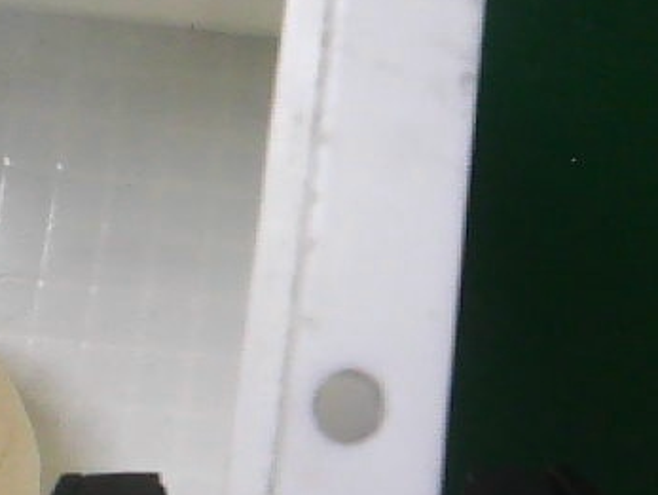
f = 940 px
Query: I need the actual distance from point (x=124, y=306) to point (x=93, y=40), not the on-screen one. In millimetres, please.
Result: Around 90 millimetres.
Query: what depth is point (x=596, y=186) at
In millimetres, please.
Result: Somewhere near 304 millimetres.
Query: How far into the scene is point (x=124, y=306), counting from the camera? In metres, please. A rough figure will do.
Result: I'd say 0.30 metres.
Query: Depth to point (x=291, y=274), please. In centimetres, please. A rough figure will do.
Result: It's about 9 centimetres away.
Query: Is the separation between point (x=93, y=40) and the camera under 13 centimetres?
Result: No.
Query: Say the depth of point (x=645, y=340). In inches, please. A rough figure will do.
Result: It's about 12 inches away.
